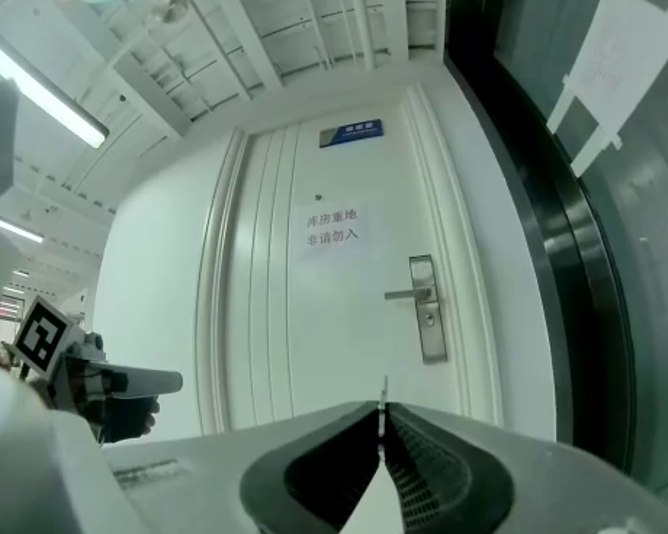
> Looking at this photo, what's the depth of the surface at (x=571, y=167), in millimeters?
It's roughly 368mm from the lens.
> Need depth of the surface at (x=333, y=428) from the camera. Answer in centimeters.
7.1cm.
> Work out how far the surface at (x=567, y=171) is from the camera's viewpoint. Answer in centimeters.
About 38.7cm.
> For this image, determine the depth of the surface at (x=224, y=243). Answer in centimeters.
Maybe 92.5cm.
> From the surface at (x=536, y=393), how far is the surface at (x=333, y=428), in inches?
approx 26.6in
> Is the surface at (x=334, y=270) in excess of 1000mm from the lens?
no
